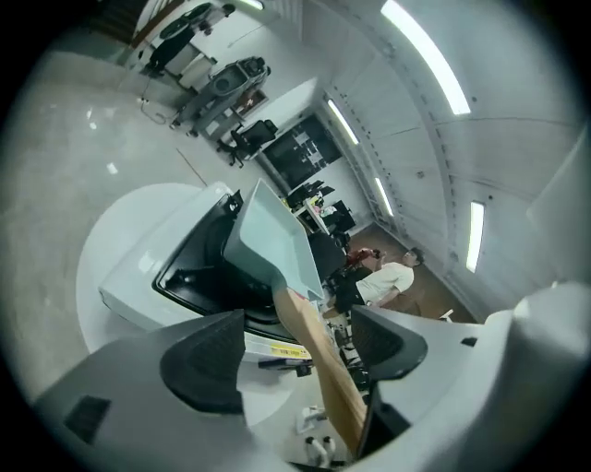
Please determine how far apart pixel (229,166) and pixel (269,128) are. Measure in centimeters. I'd say 115.1 centimeters.
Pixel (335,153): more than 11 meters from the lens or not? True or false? false
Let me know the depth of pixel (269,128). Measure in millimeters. 2330 millimeters.
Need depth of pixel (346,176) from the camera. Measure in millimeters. 4367 millimeters.
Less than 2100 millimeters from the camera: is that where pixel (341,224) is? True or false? false
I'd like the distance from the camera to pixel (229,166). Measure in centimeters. It's roughly 212.0 centimeters from the lens.
